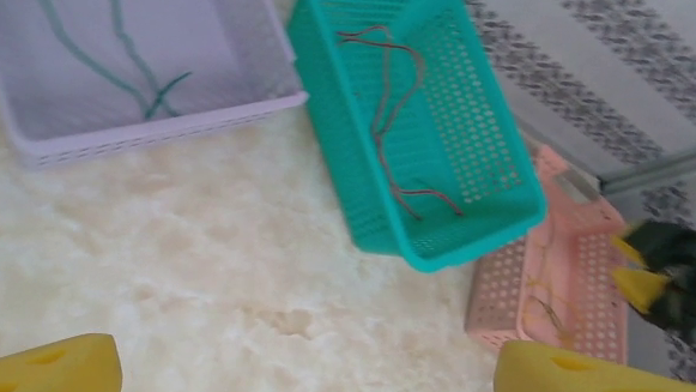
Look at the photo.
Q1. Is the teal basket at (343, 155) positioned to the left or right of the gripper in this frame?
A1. Right.

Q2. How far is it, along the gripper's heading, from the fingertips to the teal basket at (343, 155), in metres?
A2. Approx. 0.391 m.

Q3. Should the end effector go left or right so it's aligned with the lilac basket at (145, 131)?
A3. Left.

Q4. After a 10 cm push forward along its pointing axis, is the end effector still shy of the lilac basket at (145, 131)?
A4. Yep.

